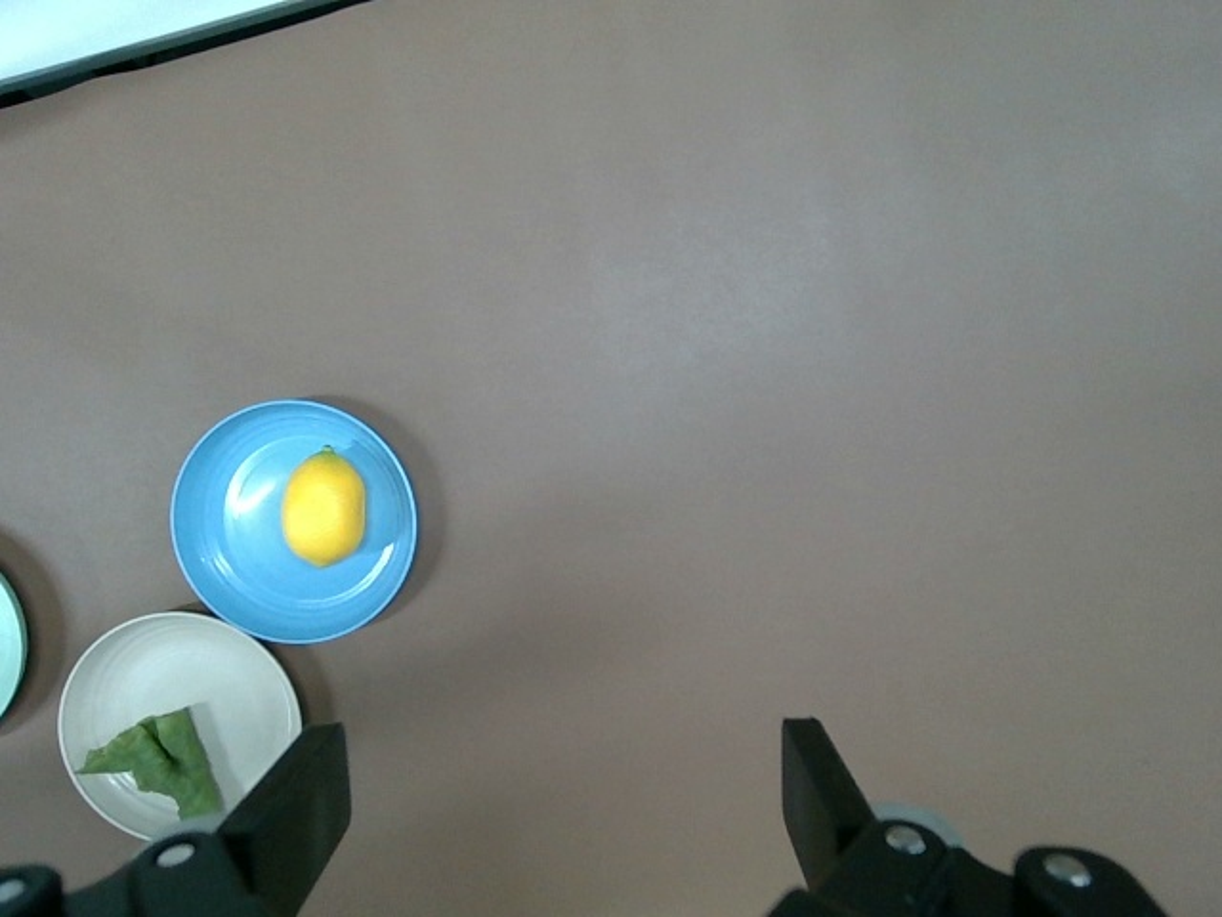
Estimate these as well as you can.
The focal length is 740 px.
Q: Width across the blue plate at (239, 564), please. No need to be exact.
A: 20cm
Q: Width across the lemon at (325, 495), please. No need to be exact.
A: 6cm
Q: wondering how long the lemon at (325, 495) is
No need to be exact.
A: 9cm
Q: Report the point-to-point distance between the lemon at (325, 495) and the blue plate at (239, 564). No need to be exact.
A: 12cm
